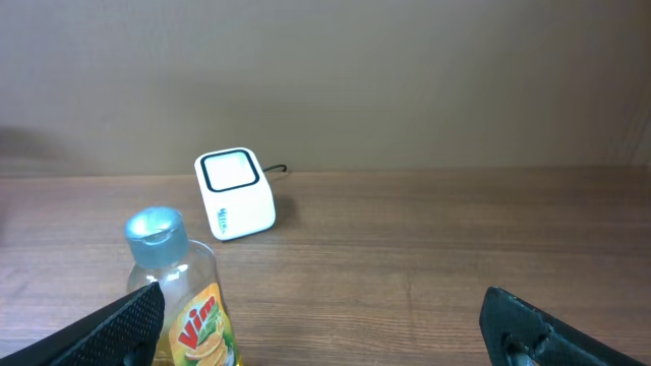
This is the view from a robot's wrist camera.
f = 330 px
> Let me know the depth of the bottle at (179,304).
19.6 cm
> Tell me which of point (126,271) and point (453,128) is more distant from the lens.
point (453,128)
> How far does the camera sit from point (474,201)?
50.6 cm
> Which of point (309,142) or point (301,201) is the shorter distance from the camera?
point (301,201)
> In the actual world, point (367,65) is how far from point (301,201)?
25.0 cm
